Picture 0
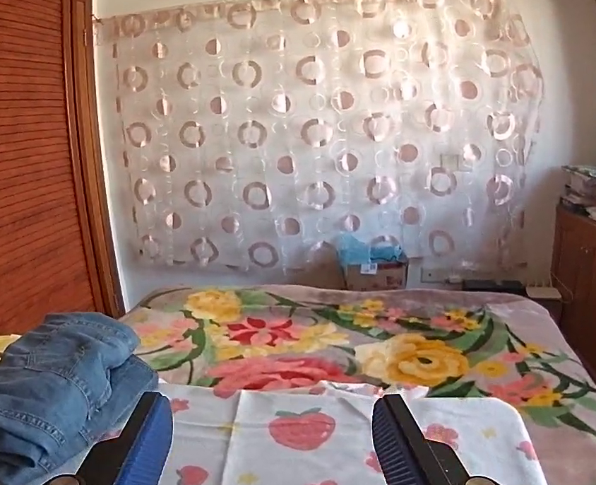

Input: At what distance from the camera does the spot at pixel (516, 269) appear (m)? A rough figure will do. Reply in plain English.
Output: In camera coordinates, the spot at pixel (516, 269) has a depth of 2.1m.
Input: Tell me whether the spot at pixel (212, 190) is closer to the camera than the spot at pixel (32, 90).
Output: Nope
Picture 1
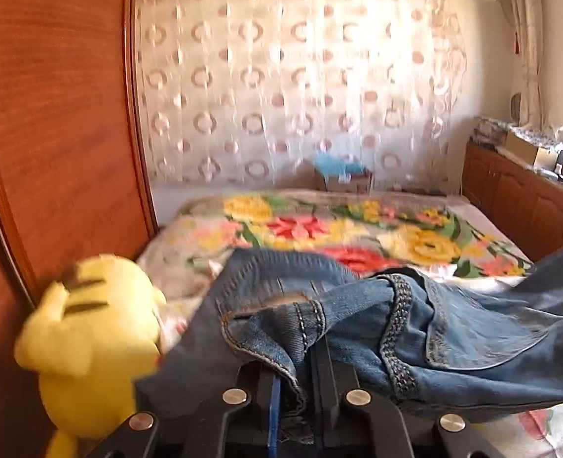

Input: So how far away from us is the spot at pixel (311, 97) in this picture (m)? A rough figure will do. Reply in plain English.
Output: Looking through the camera, the spot at pixel (311, 97) is about 1.8m away.
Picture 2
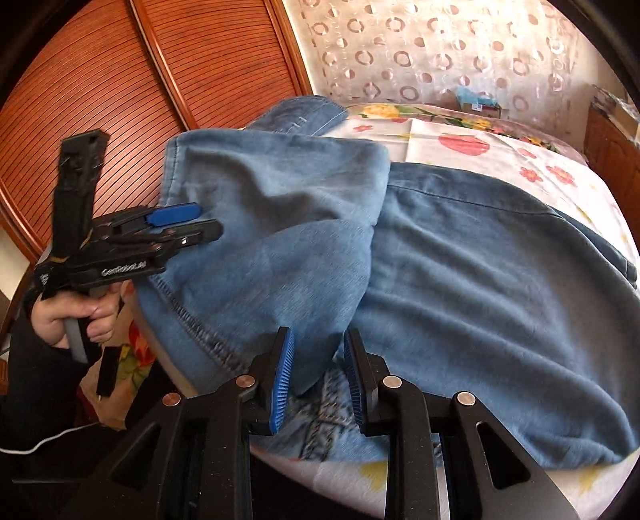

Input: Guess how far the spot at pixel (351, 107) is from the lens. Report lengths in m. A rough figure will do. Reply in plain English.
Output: The depth of the spot at pixel (351, 107) is 1.3m.
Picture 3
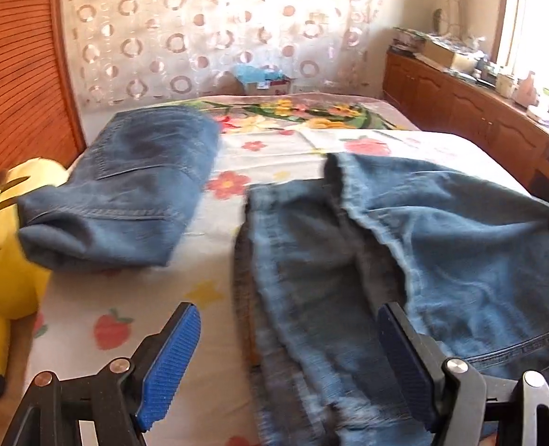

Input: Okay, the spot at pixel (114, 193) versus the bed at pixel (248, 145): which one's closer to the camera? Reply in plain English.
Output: Between the spot at pixel (114, 193) and the bed at pixel (248, 145), the lens is nearest to the spot at pixel (114, 193).
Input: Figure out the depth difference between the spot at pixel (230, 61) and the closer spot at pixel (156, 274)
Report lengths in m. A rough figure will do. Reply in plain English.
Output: Compared with the spot at pixel (156, 274), the spot at pixel (230, 61) is farther from the lens by 1.5m.
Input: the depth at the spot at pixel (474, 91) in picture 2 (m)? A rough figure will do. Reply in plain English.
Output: The spot at pixel (474, 91) in picture 2 lies at roughly 1.2m from the camera.
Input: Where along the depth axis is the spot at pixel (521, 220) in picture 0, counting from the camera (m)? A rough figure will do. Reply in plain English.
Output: The distance between the lens and the spot at pixel (521, 220) in picture 0 is 2.1m.
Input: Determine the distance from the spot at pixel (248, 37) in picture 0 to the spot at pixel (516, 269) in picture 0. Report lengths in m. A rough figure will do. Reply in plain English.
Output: The straight-line distance between the spot at pixel (248, 37) in picture 0 and the spot at pixel (516, 269) in picture 0 is 1.8m.
